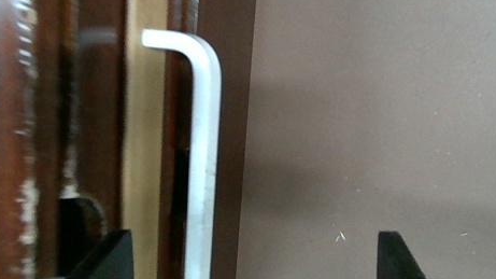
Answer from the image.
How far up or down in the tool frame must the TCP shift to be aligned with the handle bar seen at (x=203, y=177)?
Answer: 1.1 inches up
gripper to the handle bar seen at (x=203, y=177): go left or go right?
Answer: left
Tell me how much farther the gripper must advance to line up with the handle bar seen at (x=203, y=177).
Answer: about 0.4 inches
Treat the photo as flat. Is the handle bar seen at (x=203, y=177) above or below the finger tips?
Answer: above
